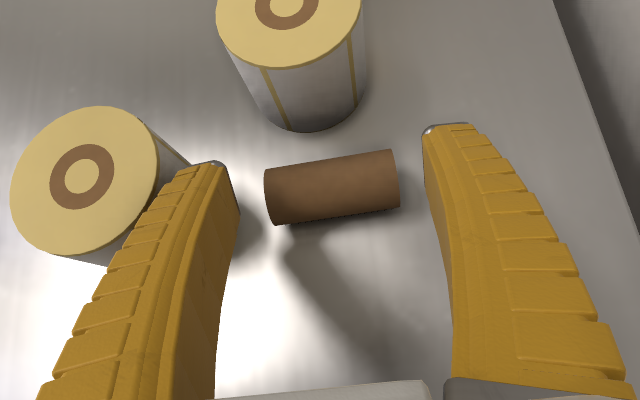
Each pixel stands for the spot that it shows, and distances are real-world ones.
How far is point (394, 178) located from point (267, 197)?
0.194 feet

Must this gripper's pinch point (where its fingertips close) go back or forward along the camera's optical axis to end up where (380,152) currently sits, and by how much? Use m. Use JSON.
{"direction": "forward", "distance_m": 0.026}

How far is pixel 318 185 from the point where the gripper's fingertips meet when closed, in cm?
2.2

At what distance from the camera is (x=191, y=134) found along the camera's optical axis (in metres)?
0.241

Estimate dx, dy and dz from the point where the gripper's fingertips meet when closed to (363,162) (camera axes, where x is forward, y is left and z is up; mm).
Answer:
(23, -18, 9)

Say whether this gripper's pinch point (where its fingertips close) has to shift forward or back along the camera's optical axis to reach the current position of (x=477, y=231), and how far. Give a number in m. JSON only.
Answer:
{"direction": "back", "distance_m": 0.076}

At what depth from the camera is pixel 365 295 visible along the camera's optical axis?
7.88 inches

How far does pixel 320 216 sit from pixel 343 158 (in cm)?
3.0

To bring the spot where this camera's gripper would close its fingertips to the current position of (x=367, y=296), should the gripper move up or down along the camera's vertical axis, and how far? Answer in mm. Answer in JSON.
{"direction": "down", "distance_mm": 56}

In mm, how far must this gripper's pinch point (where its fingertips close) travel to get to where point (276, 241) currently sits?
61

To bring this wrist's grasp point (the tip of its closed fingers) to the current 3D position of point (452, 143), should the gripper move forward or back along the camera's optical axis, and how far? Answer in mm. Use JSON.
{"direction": "back", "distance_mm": 30}

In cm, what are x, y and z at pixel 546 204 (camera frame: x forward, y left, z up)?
(20.1, -11.1, -0.2)

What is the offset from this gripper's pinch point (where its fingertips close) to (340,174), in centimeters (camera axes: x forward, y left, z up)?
(2.2, -0.7, 0.3)

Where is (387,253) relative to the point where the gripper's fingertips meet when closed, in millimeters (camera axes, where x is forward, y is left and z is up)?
(36, -31, -36)

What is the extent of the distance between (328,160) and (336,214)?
26mm

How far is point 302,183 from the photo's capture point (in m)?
0.191

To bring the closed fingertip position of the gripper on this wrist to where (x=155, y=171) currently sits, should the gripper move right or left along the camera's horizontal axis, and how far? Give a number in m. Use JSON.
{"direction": "left", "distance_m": 0.069}

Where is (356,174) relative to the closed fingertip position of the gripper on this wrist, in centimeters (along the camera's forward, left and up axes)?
(2.1, -1.4, 0.3)

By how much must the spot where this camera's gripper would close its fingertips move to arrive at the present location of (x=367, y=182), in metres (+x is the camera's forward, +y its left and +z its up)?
(0.020, -0.019, -0.001)

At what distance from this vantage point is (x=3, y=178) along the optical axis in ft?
0.823
